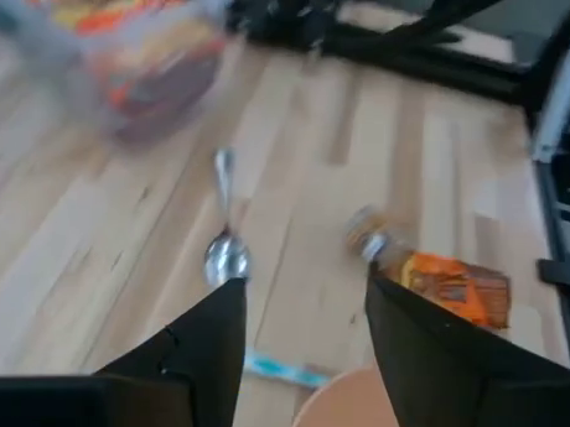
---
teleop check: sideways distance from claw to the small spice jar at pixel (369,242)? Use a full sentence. I need to move sideways to line up with the small spice jar at pixel (369,242), and the move is 7.4 cm right.
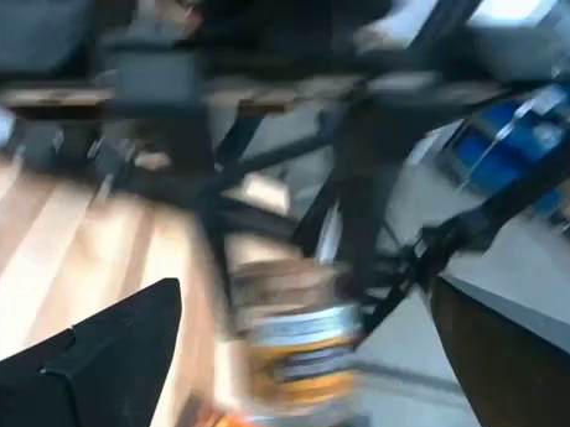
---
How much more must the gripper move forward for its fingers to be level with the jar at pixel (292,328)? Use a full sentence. The gripper's remaining advance to be level with the jar at pixel (292,328) is 0.9 cm.
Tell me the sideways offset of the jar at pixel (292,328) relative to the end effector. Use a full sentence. Measured left/right from the fingertips, the jar at pixel (292,328) sits 0.5 cm left.
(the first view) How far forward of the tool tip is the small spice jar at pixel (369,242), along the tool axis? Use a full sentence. Along the gripper's pointing direction, the small spice jar at pixel (369,242) lies ahead of the fingertips by 24.3 cm.
